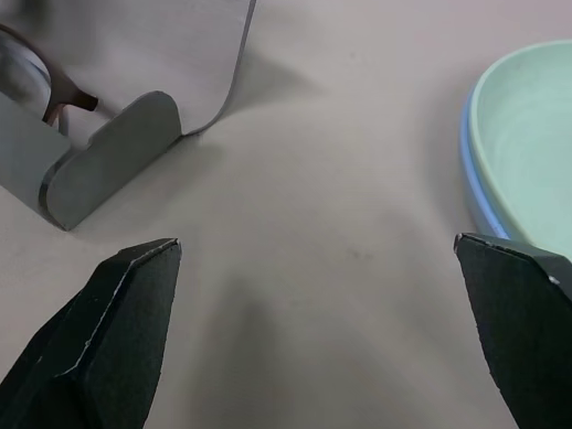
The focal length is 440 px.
Compute the depth of pixel (276,120) in camera coordinates. [inches] Digits only.
7
Give me the range from the camera to pixel (264,344). [inches] Digits only.
5
Along the viewing direction, how far away is pixel (82,38)? [inches] Digits only.
7
Find the real distance, not the image one, between pixel (159,240) and pixel (82,38). [inches] Digits only.
5
